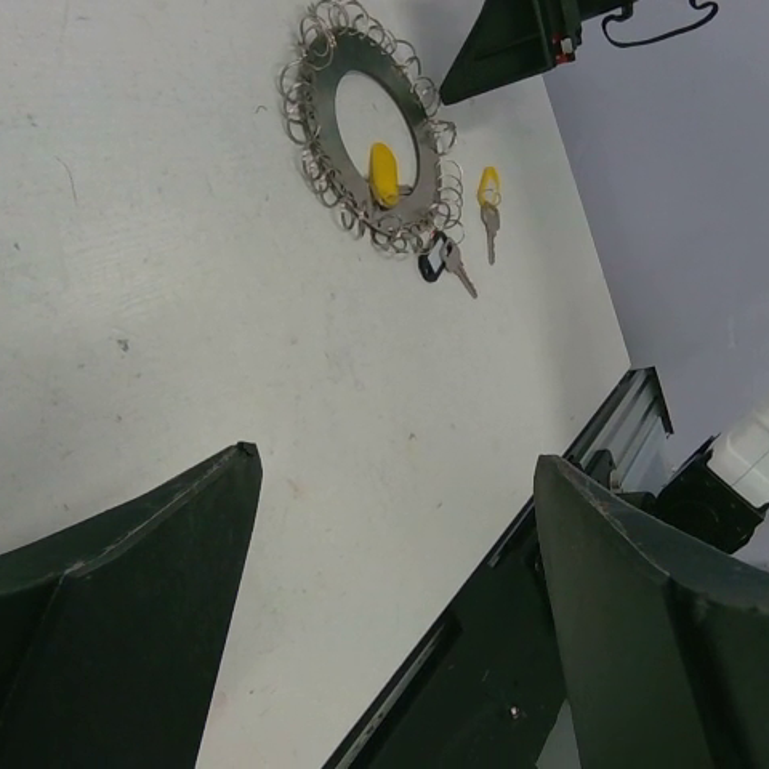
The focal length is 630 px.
By how much, and which way, is the yellow-tagged key seen at x=383, y=185 off to the side of the gripper? I need it in mm. A rough figure will do. Tell me briefly.
I'd say 19 millimeters to the left.
Robot, how far forward along the approach axis is the yellow-tagged key seen at x=383, y=185 from your fingertips? I need it in mm. A rough figure will do. Tell me briefly.
The yellow-tagged key seen at x=383, y=185 is 281 millimeters ahead.
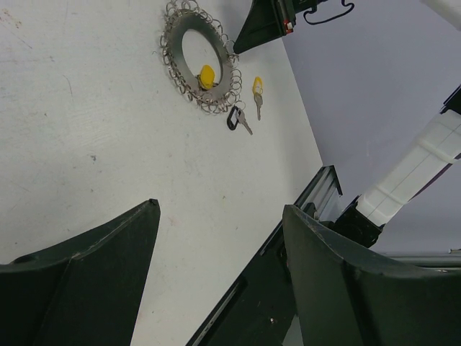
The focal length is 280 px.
By how much, and which way, is the yellow-tagged key seen at x=207, y=73 off to the side of the gripper? I need it in mm. A rough figure will do. Tell me briefly.
I'd say 31 millimeters to the left.
Robot, how far forward along the approach axis is the yellow-tagged key seen at x=207, y=73 from your fingertips? I need it in mm. A rough figure will do. Tell me briefly.
The yellow-tagged key seen at x=207, y=73 is 294 millimeters ahead.
